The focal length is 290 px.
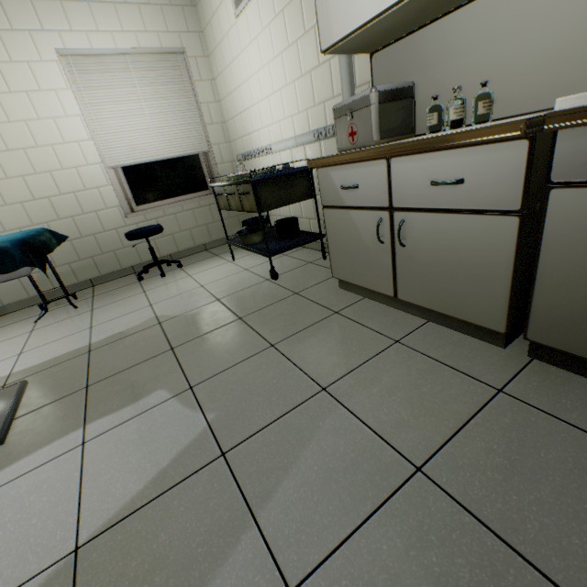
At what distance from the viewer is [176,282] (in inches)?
127

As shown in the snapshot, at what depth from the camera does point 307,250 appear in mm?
3381

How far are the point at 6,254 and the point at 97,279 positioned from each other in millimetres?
2857

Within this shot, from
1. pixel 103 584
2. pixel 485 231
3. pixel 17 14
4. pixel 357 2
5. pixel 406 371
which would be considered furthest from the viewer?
pixel 17 14

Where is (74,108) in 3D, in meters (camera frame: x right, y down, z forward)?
(-2.41, -2.03, 3.23)

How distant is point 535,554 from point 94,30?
5.04 m

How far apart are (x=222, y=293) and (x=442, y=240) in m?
1.88

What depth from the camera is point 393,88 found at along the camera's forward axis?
1551 millimetres

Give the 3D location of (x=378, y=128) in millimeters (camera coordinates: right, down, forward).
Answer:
(460, -893, 1592)

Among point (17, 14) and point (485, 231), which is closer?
point (485, 231)

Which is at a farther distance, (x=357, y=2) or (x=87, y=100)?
(x=87, y=100)

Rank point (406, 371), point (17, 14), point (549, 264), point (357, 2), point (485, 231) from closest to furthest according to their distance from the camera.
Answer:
point (549, 264)
point (485, 231)
point (406, 371)
point (357, 2)
point (17, 14)

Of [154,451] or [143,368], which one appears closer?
[154,451]

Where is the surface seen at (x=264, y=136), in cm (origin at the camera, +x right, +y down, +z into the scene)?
(-33, -181, 338)

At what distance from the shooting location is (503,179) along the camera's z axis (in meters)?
1.08

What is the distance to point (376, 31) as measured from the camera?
1574 mm

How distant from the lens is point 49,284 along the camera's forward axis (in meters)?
3.51

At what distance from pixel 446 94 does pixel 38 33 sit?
12.9 feet

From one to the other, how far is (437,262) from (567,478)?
2.99 feet

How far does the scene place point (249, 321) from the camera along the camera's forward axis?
6.87 ft

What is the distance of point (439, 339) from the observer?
1.52m

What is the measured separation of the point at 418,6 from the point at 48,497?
2.62 metres

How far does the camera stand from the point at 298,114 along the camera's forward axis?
108 inches
